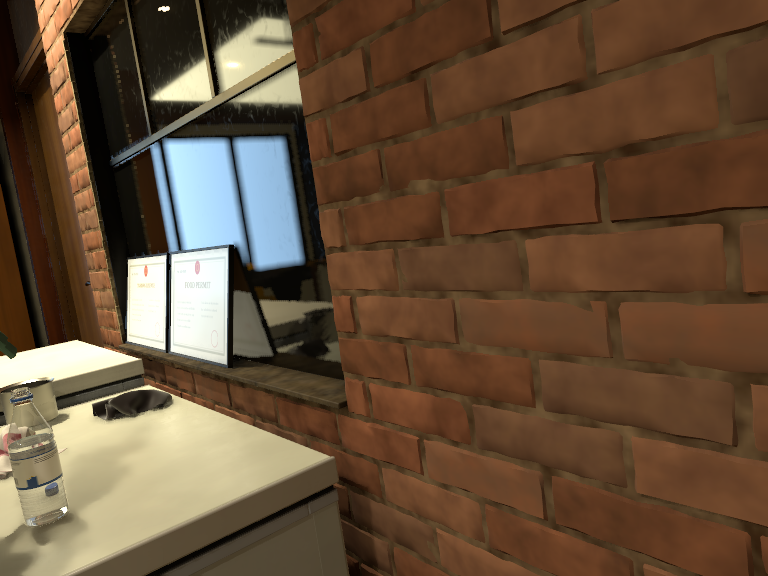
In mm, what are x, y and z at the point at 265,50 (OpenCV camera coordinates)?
(-247, -495, 1218)

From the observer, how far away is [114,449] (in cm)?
122.1

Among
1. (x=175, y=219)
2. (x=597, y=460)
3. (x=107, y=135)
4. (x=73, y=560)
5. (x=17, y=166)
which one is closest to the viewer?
(x=597, y=460)

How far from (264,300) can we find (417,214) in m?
0.683

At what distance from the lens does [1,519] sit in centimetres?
95.3

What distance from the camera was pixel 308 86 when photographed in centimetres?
99.0

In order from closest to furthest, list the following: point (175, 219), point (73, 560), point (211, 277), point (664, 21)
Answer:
point (664, 21), point (73, 560), point (211, 277), point (175, 219)

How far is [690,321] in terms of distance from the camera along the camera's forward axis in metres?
0.579

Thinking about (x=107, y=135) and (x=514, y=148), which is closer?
(x=514, y=148)

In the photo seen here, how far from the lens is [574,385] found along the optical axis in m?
0.696

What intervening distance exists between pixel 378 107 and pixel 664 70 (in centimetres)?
41.9

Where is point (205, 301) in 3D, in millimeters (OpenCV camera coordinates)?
(-490, 37, 1604)

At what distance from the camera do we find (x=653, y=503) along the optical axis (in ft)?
2.129

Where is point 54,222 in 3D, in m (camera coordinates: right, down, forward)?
(-1.694, -0.337, 3.005)

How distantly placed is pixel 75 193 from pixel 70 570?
1884 mm

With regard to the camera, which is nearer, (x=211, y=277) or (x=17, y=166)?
(x=211, y=277)

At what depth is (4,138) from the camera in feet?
9.778

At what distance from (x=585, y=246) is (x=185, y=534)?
681mm

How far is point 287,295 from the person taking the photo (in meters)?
1.334

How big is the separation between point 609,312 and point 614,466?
0.182 m

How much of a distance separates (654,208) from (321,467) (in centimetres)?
68.0

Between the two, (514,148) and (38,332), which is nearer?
(514,148)

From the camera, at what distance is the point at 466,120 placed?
2.464 feet
